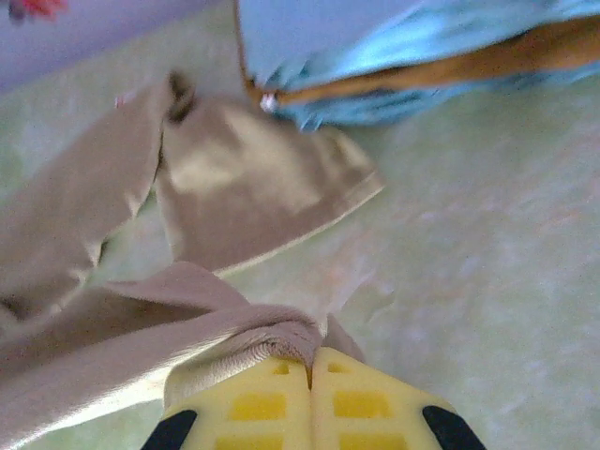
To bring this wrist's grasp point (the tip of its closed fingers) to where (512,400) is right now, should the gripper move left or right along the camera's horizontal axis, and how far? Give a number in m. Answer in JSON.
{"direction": "right", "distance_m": 0.154}

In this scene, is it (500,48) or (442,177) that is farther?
(442,177)

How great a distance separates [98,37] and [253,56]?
0.34 metres

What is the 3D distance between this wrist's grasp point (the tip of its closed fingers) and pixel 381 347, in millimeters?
226

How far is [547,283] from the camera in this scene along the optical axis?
0.29 m

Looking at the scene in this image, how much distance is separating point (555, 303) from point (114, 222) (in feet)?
1.39

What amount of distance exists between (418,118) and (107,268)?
13.98 inches

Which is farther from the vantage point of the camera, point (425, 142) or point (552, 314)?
point (425, 142)

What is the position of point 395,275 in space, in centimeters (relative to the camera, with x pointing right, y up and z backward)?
(8.0, -4.3, -31.6)

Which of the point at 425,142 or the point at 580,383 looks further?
the point at 425,142

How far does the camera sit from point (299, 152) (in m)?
0.38

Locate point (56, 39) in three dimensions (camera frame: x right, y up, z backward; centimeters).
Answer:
(-32.6, 24.6, -47.9)

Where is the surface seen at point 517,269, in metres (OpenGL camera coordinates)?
(0.176, -0.036, -0.296)

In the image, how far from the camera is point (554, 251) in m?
0.29

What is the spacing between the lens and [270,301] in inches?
13.13

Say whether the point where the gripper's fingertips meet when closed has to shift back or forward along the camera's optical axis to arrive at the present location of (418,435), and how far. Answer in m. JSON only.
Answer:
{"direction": "back", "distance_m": 0.037}

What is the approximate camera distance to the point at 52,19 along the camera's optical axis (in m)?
0.46

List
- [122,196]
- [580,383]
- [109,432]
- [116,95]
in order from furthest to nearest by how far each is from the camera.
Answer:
[116,95]
[122,196]
[109,432]
[580,383]

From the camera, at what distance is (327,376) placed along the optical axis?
0.07 metres

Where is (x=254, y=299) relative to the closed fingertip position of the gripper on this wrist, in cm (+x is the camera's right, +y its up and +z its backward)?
(-4.6, -3.2, -24.5)

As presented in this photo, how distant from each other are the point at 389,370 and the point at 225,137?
0.29 m

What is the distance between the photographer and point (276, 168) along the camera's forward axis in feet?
1.23

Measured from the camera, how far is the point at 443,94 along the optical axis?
1.092 ft

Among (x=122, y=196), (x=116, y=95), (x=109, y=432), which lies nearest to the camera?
(x=109, y=432)

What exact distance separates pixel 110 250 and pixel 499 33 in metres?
0.41

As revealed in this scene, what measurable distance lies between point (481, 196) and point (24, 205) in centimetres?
49.6

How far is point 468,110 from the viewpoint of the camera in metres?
0.35
